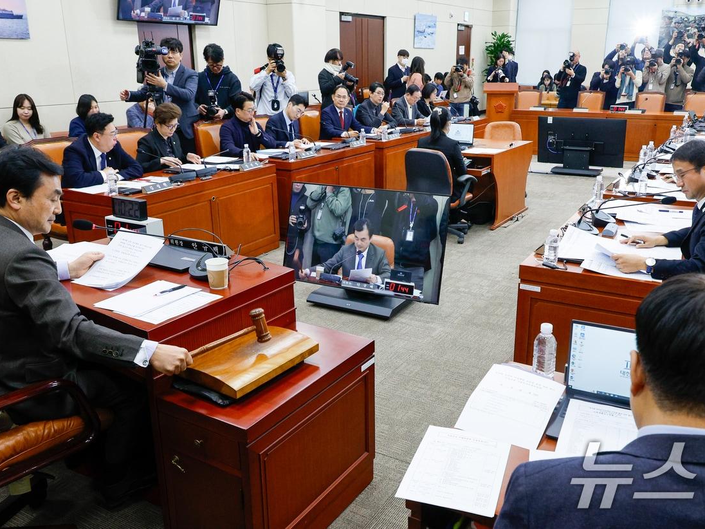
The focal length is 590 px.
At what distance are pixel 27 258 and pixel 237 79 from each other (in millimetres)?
4492

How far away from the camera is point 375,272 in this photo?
3503 mm

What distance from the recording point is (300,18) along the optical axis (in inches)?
320

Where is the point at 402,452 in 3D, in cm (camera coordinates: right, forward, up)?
(20, 242, -77)

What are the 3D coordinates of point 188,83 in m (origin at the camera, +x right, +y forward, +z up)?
(-1.53, 5.61, 1.69)

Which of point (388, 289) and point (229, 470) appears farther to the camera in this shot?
point (388, 289)

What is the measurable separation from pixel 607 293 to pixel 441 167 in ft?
8.27

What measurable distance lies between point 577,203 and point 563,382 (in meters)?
5.35

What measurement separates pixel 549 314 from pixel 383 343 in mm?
1095

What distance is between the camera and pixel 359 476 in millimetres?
2155

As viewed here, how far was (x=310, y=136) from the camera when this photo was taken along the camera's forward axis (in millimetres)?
6069

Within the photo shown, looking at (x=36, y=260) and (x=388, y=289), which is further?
(x=388, y=289)

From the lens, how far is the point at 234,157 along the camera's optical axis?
16.6 feet

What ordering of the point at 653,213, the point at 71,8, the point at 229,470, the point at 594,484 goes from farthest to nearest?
the point at 71,8 → the point at 653,213 → the point at 229,470 → the point at 594,484

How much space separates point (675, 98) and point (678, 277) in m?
10.4

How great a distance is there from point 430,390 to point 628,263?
109 centimetres

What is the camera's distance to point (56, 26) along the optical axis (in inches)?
241

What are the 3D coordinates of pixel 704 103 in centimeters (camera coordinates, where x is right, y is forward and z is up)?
(542, 894, 249)

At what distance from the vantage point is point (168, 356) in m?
1.68

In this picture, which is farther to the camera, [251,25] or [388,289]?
[251,25]

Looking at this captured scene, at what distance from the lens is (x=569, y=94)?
976cm

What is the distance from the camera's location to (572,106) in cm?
985

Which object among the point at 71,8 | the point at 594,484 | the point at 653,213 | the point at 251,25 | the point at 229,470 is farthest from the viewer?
the point at 251,25
